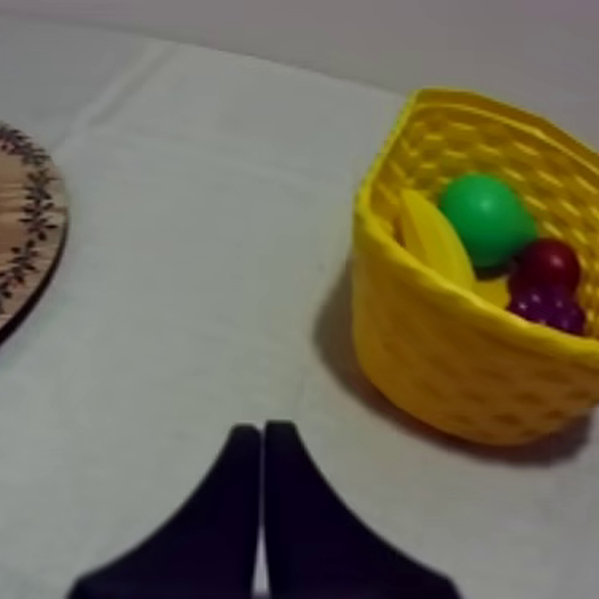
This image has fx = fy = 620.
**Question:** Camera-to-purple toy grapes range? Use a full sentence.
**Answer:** The depth of the purple toy grapes is 35.5 cm.

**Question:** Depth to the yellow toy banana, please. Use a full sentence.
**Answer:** The estimated depth of the yellow toy banana from the camera is 38.8 cm.

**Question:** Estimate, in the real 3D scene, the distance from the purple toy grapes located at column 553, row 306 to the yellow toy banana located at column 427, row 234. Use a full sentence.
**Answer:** In the real scene, the purple toy grapes located at column 553, row 306 and the yellow toy banana located at column 427, row 234 are separated by 9.2 cm, point to point.

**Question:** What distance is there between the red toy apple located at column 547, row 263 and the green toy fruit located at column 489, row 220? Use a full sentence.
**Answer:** Measured in 3D, the distance from the red toy apple located at column 547, row 263 to the green toy fruit located at column 489, row 220 is 5.2 cm.

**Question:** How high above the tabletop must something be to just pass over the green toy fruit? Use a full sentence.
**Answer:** The top of the green toy fruit is 6.1 cm above the tabletop.

